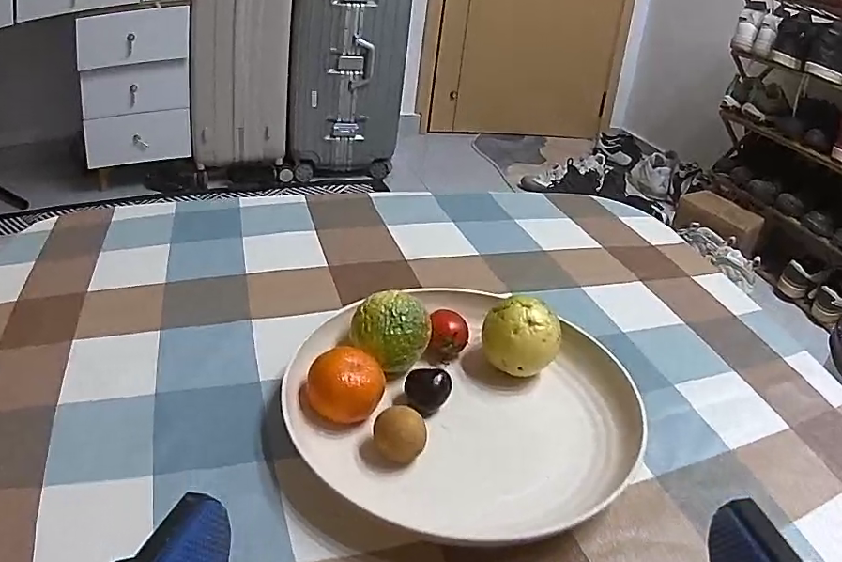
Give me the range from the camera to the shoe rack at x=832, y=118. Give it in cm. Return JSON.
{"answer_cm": 141.2}

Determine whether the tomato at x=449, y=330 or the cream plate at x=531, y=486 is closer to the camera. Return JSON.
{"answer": "cream plate"}

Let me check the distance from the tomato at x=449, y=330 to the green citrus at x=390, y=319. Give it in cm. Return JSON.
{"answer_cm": 4.5}

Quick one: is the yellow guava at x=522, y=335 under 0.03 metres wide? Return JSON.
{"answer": false}

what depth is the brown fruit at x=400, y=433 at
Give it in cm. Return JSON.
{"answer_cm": 28.1}

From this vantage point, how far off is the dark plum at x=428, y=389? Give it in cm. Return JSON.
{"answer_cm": 31.7}

